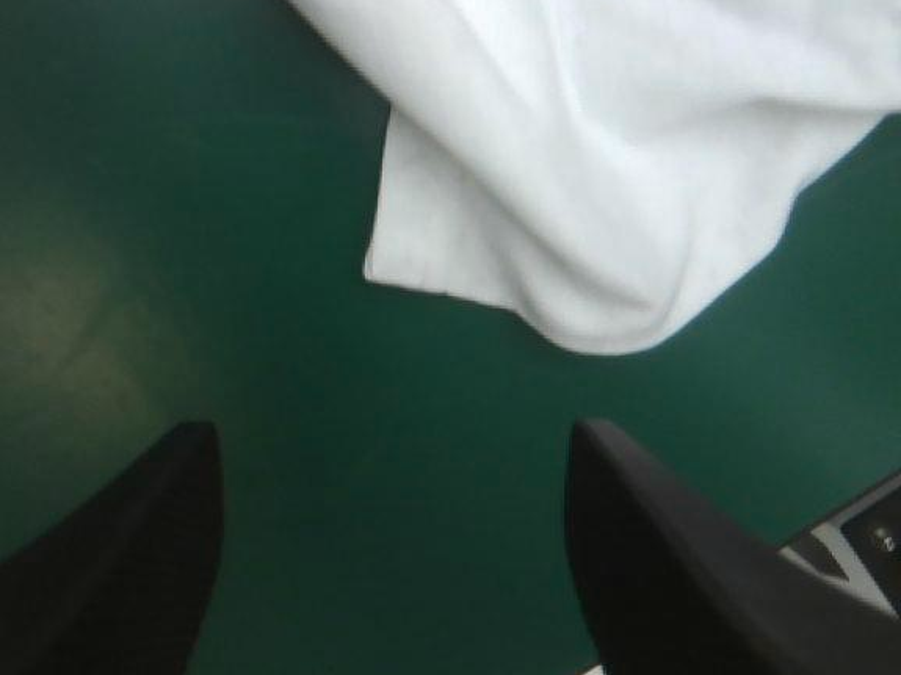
How far is it, along the gripper's heading, from the fingertips to the T-shirt near column 621, row 107?
=> About 8.1 centimeters.
what's the side-to-side gap from the fingers to the T-shirt near column 621, row 107
=> It's 5.2 centimeters to the right.
From what the wrist cam shows, up or down to be dead-on the T-shirt near column 621, row 107?
=> It has to go up to point at the T-shirt near column 621, row 107.
